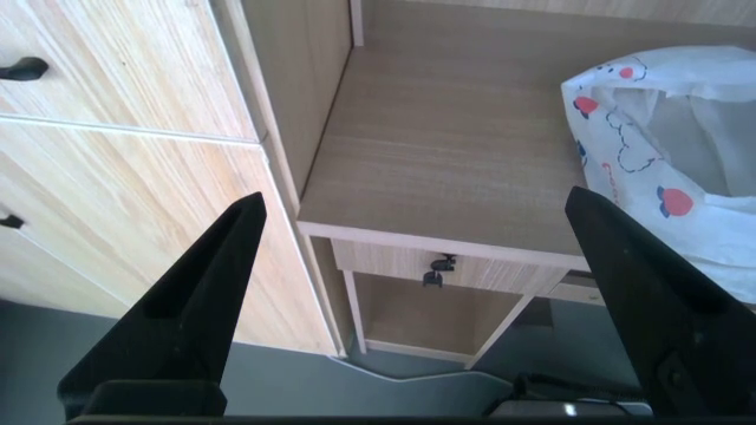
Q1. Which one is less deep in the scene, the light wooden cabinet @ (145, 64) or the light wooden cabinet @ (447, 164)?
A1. the light wooden cabinet @ (145, 64)

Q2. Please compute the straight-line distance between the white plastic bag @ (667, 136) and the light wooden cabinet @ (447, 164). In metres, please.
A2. 0.291 m

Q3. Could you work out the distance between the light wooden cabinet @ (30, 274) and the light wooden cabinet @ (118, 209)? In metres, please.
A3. 0.544 m

